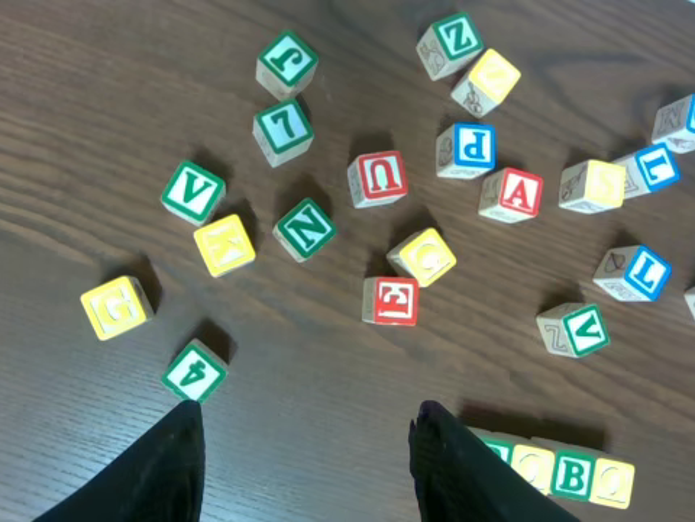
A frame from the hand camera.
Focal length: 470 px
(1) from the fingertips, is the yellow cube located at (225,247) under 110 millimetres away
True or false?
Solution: False
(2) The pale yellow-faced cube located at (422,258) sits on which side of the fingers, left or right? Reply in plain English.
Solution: Relative to my fingers, the pale yellow-faced cube located at (422,258) is on my right.
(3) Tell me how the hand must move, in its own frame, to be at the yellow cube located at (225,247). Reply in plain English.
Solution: The fingertips will meet the yellow cube located at (225,247) after a gripper-frame move of 49 millimetres to the left, 48 millimetres down and 195 millimetres forward.
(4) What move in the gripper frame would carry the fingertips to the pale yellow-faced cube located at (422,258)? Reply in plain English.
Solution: The TCP reaches the pale yellow-faced cube located at (422,258) after a tool-frame translation of 77 millimetres to the right, 62 millimetres down and 208 millimetres forward.
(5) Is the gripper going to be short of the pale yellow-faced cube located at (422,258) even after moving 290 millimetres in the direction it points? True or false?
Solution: False
